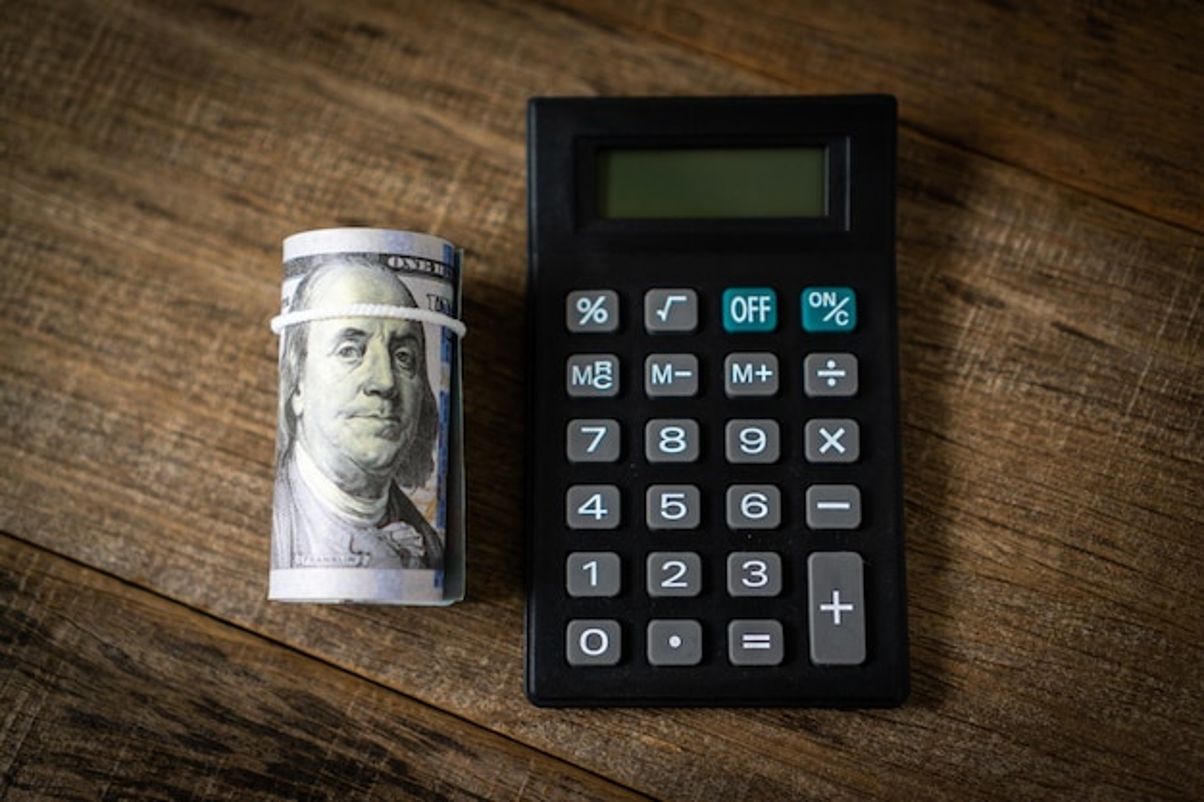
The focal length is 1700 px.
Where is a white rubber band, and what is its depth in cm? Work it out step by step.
Pixel: (368, 312)
Endpoints: (275, 316), (466, 327)
Apparent size = √((466 − 275)² + (327 − 316)²) = 191 px
Actual size ≈ 3.4 cm
Depth = focal length × actual size ÷ apparent size = 1700 × 3.4 ÷ 191 = 30.3 cm
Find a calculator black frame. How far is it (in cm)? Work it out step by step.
Pixel: (676, 262)
Endpoints: (704, 100), (716, 701)
Apparent size = √((716 − 704)² + (701 − 100)²) = 601 px
Actual size ≈ 11.2 cm
Depth = focal length × actual size ÷ apparent size = 1700 × 11.2 ÷ 601 = 31.7 cm
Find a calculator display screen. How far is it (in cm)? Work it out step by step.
Pixel: (712, 183)
Endpoints: (599, 183), (826, 181)
Apparent size = √((826 − 599)² + (183 − 181)²) = 227 px
Actual size ≈ 4.3 cm
Depth = focal length × actual size ÷ apparent size = 1700 × 4.3 ÷ 227 = 32.2 cm
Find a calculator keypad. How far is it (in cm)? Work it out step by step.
Pixel: (739, 499)
Endpoints: (697, 291), (731, 664)
Apparent size = √((731 − 697)² + (664 − 291)²) = 375 px
Actual size ≈ 6.8 cm
Depth = focal length × actual size ÷ apparent size = 1700 × 6.8 ÷ 375 = 30.8 cm
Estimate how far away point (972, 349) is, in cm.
32.3
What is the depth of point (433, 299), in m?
0.307
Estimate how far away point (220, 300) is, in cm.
32.8
